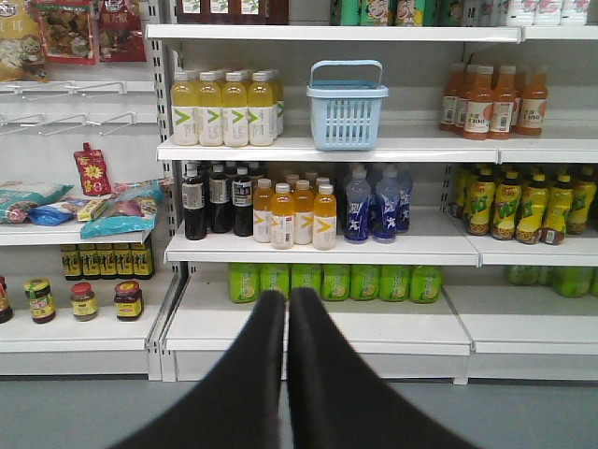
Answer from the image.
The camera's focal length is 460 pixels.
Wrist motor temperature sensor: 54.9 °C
Tell me how far into the scene the bottle labels at [211, 123] sits, measured from the camera. Approximately 3.9 feet.
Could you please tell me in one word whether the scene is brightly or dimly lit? Brightly
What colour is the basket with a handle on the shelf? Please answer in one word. Blue
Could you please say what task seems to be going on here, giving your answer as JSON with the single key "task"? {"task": "viewing shelves stocked with bottles and packaged goods, possibly to pick or restock items"}
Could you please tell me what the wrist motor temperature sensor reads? The wrist motor temperature sensor reads 54.9 °C.
